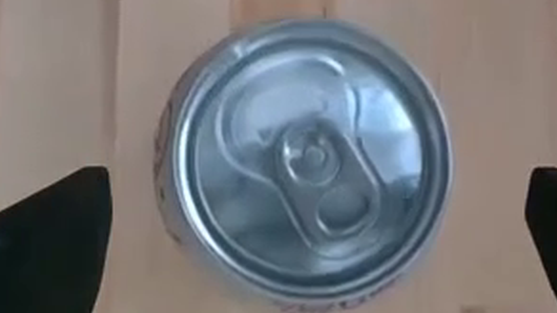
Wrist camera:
[request] In the actual world, the upright Diet Coke can at column 309, row 161 is how far from the surface at column 384, row 104, in centimetres? Roughly is fine. Leave out the unit.
[reply] 2
[request] Is it the case that the surface at column 456, row 266 lies farther from the camera than the upright Diet Coke can at column 309, row 161?
[reply] yes
[request] whats closer to the camera the surface at column 308, row 197 or the surface at column 540, row 147
[reply] surface at column 308, row 197
